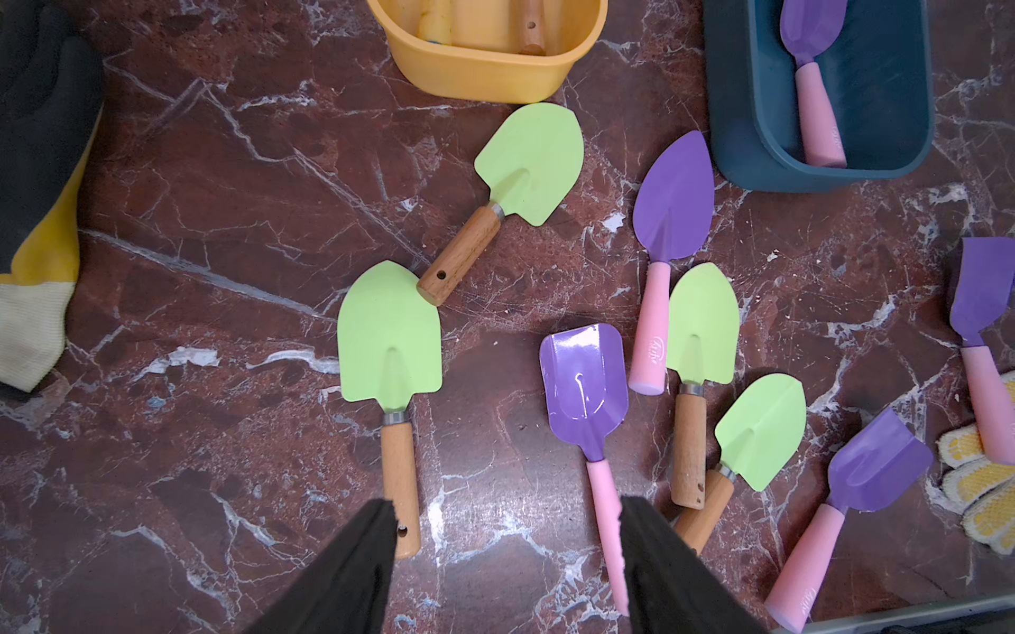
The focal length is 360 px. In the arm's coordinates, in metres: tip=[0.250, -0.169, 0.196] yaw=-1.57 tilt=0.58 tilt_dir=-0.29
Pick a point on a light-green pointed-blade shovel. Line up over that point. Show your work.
Light-green pointed-blade shovel: at (389, 324)
Going straight down, the gripper lands at: (462, 404)
Error right in the image ≈ -0.056 m
Error up in the image ≈ 0.058 m
Image right, in the arm's axes = (cos(yaw), sin(yaw)) = (cos(-1.57), sin(-1.57)) = (0.001, -1.000)
Image up, in the arm's axes = (-sin(yaw), cos(yaw)) = (1.000, 0.001)
Move = error right × image right + error up × image up = -0.056 × (0.001, -1.000) + 0.058 × (1.000, 0.001) = (0.058, 0.056) m
Target = tip + move = (0.250, -0.169) + (0.058, 0.056) = (0.308, -0.113) m
Length of the move = √(0.058² + 0.056²) = 0.081 m
Lined up already (within 0.02 m)? 0.081 ≥ 0.02, so no
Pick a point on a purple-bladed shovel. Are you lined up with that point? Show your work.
Purple-bladed shovel: at (579, 355)
Going straight down, the gripper lands at: (462, 404)
Error right in the image ≈ 0.089 m
Error up in the image ≈ 0.036 m
Image right, in the arm's axes = (cos(yaw), sin(yaw)) = (cos(-1.57), sin(-1.57)) = (0.001, -1.000)
Image up, in the arm's axes = (-sin(yaw), cos(yaw)) = (1.000, 0.001)
Move = error right × image right + error up × image up = 0.089 × (0.001, -1.000) + 0.036 × (1.000, 0.001) = (0.036, -0.089) m
Target = tip + move = (0.250, -0.169) + (0.036, -0.089) = (0.286, -0.258) m
Length of the move = √(0.036² + (-0.089)²) = 0.096 m
Lined up (within 0.02 m)? 0.096 ≥ 0.02, so no
